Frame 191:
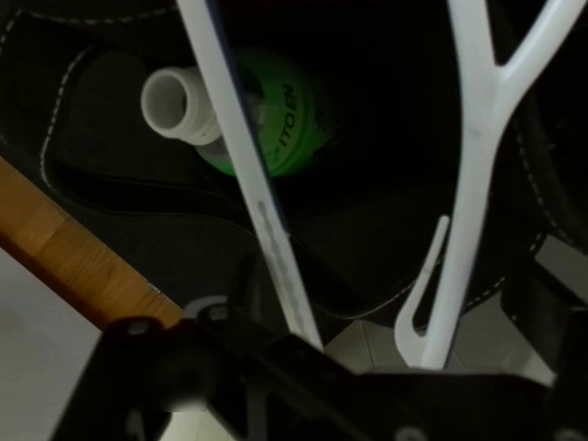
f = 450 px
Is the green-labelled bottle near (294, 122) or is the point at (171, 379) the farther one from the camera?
the green-labelled bottle near (294, 122)
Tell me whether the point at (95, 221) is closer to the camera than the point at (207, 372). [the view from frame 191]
nope
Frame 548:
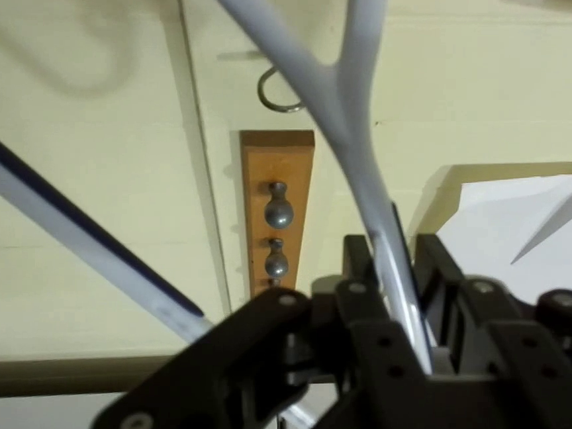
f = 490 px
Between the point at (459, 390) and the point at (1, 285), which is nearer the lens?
the point at (459, 390)
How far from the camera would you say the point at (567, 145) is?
13.8 inches
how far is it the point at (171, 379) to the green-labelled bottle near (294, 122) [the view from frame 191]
5.2 inches
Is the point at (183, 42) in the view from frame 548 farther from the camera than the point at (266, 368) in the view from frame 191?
yep
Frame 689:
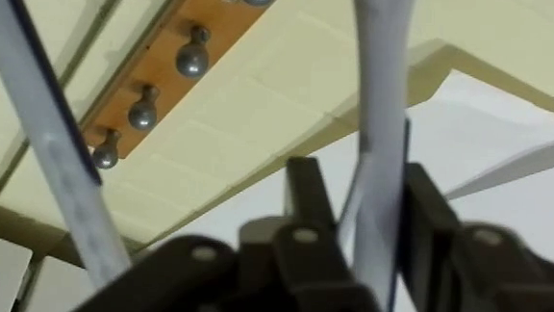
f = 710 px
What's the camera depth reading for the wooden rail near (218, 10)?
14.8 inches
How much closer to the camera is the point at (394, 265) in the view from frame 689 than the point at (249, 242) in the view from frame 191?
13.0 inches
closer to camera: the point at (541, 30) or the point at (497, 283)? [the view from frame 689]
the point at (497, 283)
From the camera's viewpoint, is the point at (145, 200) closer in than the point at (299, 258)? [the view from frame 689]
nope
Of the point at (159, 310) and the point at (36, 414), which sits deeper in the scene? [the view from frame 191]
the point at (159, 310)
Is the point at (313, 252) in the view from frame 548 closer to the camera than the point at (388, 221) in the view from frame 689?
nope
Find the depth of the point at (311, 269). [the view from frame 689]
4.6 inches
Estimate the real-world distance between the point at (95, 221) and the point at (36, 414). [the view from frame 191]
18.1 inches
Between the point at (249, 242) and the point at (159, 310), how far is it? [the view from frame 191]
24.0 inches
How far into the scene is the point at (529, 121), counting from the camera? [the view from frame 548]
12.9 inches
